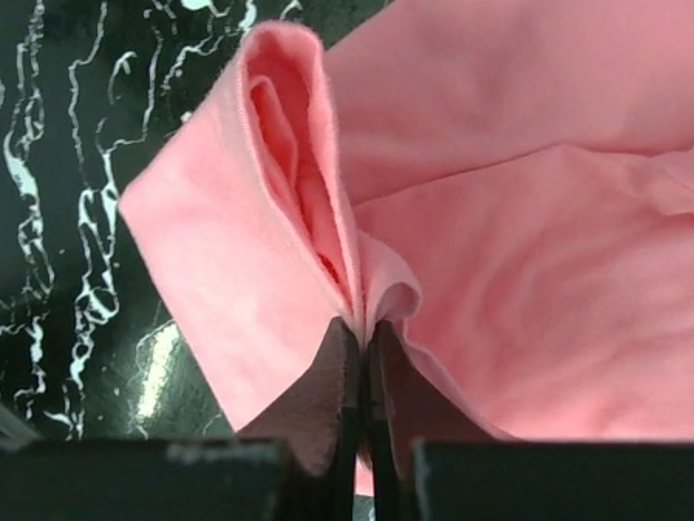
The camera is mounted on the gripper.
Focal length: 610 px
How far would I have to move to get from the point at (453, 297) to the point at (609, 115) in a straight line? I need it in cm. About 7.8 centimeters
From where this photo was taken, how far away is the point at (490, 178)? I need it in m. About 0.196 meters
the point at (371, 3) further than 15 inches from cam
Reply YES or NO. NO
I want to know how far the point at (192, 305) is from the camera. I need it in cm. About 23.4 centimeters
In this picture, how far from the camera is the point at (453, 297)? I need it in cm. About 21.1 centimeters
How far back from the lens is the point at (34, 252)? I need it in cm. About 34.2 centimeters
